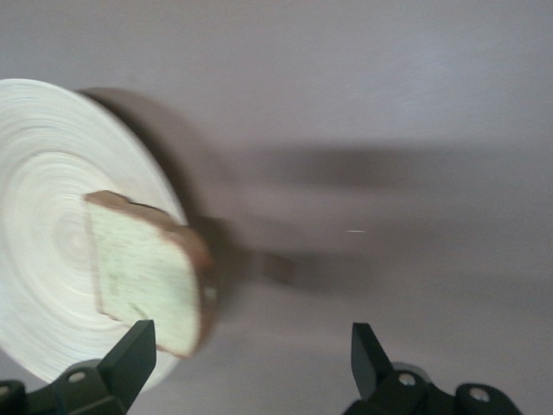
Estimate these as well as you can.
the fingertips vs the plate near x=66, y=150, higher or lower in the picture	Lower
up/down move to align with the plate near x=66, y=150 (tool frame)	Up by 10 centimetres
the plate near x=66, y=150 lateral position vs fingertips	Left by 18 centimetres
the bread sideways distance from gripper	Left by 8 centimetres
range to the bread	24 centimetres
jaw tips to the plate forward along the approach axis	15 centimetres
